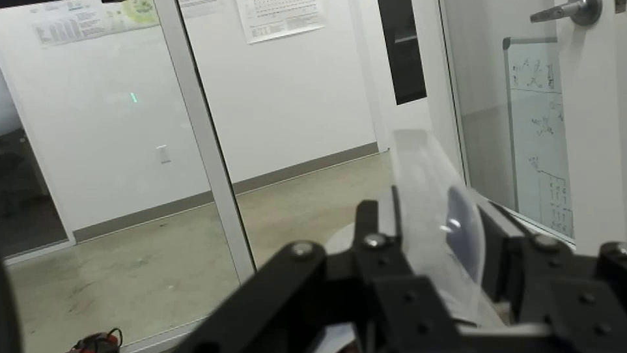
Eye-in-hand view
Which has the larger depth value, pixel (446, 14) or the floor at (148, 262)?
the floor at (148, 262)
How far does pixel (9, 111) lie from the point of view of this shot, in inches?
120.4 in
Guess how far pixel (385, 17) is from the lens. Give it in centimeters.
370.3 cm
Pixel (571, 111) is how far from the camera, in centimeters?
129.2 cm
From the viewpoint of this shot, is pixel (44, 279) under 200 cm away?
no
